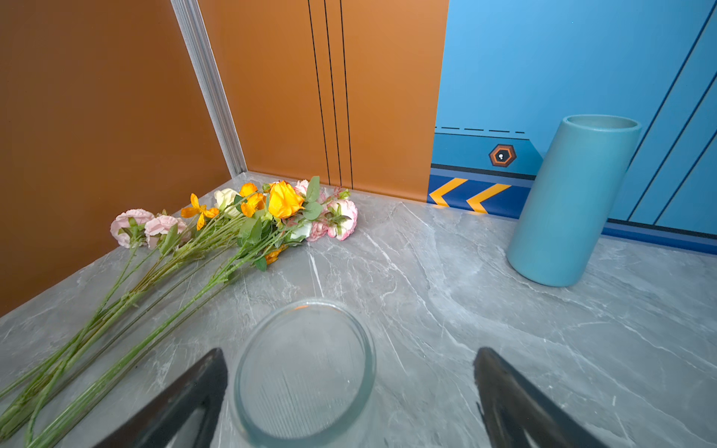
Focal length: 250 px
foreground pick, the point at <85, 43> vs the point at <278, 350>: point at <278, 350>
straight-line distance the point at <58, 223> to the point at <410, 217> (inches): 28
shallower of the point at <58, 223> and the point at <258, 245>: point at <258, 245>
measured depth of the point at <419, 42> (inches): 18
